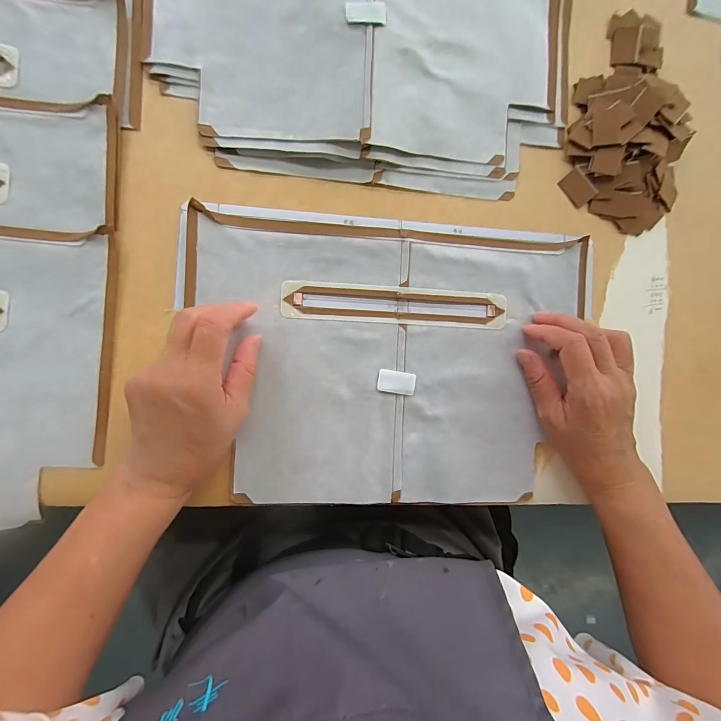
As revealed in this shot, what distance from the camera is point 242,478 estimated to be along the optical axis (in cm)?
30.2

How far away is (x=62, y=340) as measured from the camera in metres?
0.284

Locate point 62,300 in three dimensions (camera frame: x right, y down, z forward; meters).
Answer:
(-0.233, -0.047, 0.284)

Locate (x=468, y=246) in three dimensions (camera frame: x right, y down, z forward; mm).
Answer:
(96, -101, 322)

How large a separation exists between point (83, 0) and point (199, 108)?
0.115m

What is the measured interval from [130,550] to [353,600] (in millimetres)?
151

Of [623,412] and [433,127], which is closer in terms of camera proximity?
[623,412]

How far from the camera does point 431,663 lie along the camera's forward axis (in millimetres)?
195

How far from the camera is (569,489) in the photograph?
0.331 metres

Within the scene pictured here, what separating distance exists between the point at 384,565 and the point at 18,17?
49.3 centimetres

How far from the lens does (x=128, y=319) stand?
0.295 m

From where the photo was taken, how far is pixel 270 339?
1.007ft

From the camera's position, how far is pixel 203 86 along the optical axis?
11.78 inches

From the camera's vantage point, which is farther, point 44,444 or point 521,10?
point 521,10

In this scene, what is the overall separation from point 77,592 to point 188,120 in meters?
0.350

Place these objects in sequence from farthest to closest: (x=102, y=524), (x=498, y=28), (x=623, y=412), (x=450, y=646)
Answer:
(x=498, y=28) > (x=623, y=412) > (x=102, y=524) > (x=450, y=646)

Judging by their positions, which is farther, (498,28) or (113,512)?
(498,28)

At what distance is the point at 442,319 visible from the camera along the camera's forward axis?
1.068 ft

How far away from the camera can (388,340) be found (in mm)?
318

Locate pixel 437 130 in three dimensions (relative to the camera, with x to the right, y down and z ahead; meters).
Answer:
(0.067, -0.198, 0.313)

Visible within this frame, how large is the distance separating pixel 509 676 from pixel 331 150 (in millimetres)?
375

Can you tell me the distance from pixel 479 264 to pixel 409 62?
0.178 meters

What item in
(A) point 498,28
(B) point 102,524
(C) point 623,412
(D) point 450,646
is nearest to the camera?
(D) point 450,646
